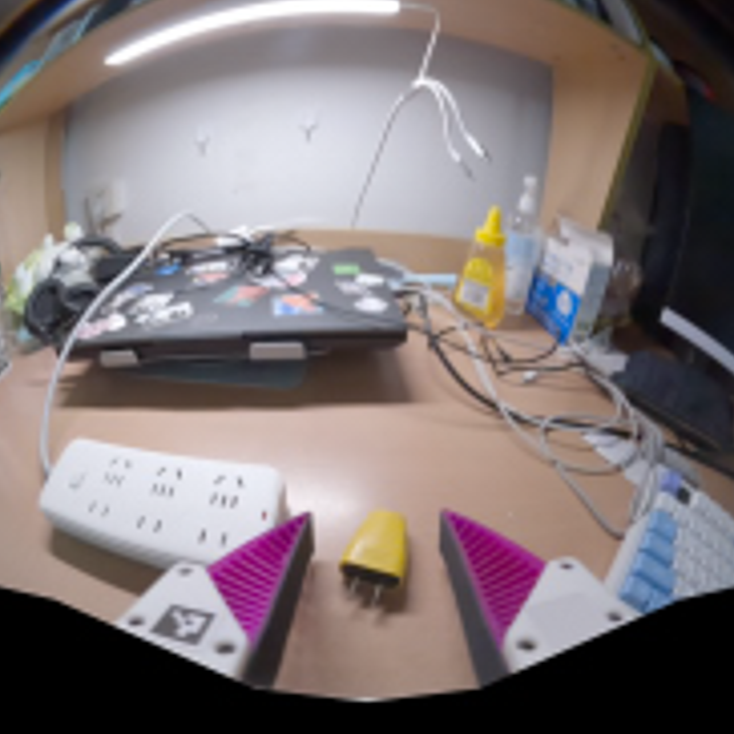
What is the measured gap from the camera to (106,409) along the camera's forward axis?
268mm

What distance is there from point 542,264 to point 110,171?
885 mm

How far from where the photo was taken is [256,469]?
19.8 centimetres

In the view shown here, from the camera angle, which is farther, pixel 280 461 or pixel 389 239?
pixel 389 239

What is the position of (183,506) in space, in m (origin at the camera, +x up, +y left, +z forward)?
(-0.078, 0.104, 0.169)

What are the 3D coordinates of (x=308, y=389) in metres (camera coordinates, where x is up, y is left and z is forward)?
(-0.020, 0.052, 0.314)

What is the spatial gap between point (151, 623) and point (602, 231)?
557 mm

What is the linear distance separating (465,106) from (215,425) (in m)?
0.701

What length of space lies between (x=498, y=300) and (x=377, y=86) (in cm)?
48.4

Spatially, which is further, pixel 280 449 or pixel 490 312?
pixel 490 312

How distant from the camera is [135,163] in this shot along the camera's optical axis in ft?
1.757

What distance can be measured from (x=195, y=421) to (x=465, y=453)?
0.221m

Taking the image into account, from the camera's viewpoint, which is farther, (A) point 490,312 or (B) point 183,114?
(B) point 183,114

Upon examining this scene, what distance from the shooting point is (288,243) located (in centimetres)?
51.2

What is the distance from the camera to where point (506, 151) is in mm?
586

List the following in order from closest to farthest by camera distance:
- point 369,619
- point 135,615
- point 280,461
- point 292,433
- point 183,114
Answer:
point 135,615 → point 369,619 → point 280,461 → point 292,433 → point 183,114

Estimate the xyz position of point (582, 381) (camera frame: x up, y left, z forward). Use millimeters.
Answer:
(-14, -247, 350)

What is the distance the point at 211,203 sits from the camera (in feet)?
2.043

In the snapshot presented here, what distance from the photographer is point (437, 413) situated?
297 mm

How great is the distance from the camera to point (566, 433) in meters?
0.279

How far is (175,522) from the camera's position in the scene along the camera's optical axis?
0.525 feet

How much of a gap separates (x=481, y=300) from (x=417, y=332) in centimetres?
9.4

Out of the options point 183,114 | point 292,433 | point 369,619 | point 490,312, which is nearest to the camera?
point 369,619
